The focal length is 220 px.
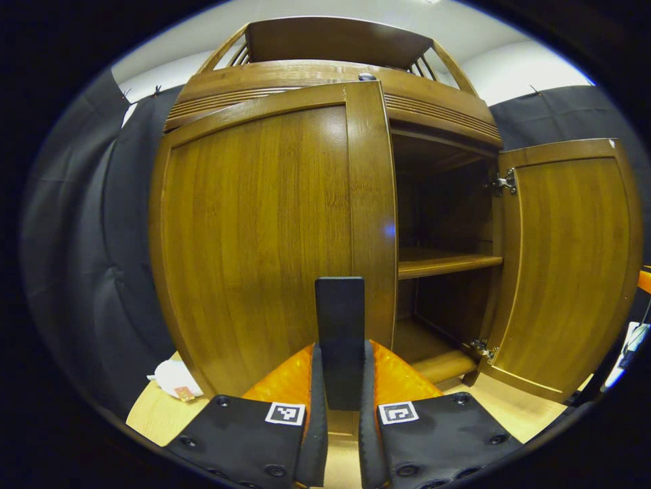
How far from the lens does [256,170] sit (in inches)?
7.05

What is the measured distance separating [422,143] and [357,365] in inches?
13.28

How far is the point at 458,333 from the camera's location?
1.276ft

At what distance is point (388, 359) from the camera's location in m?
0.108

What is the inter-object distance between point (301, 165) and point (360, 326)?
0.147 m

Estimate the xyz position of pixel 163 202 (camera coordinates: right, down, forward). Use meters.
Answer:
(-0.191, -0.057, 0.198)

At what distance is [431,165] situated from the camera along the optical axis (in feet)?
1.315

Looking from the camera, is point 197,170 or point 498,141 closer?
point 197,170

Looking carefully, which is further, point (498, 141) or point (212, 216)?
point (498, 141)

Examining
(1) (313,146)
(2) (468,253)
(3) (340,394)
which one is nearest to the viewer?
(3) (340,394)

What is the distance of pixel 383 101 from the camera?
0.488 ft

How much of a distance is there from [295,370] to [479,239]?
0.415 meters

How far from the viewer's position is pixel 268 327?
189 millimetres

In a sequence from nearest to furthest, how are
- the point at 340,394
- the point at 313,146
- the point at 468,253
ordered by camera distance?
the point at 340,394
the point at 313,146
the point at 468,253

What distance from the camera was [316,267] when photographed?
0.576 ft

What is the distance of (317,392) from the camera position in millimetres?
80

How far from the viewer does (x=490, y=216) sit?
31.5 centimetres

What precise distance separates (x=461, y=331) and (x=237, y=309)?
18.04 inches

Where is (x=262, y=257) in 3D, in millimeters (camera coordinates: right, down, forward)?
(-55, 12, 184)

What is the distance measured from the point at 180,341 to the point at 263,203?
23.5cm

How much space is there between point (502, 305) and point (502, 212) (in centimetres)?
18.9

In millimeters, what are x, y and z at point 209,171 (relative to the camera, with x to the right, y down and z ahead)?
(-118, -84, 187)

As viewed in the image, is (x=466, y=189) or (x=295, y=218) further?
(x=466, y=189)
